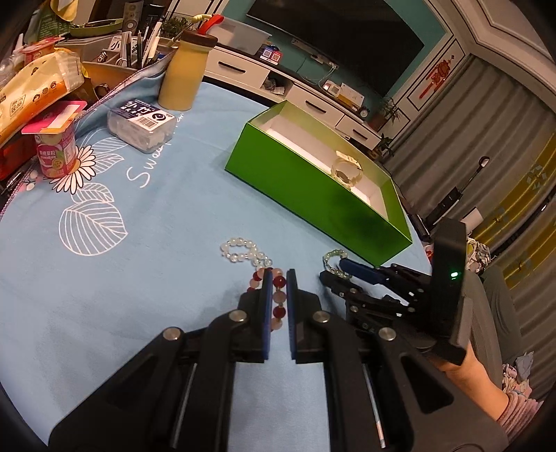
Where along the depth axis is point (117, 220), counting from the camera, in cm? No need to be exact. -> approximately 15 cm
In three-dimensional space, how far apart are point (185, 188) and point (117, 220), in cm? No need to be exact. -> approximately 8 cm
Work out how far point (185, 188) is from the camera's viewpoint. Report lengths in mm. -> approximately 215 mm
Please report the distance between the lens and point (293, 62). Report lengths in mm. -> approximately 1633 mm
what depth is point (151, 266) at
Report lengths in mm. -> approximately 150 mm
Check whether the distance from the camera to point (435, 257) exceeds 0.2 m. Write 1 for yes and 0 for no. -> 0
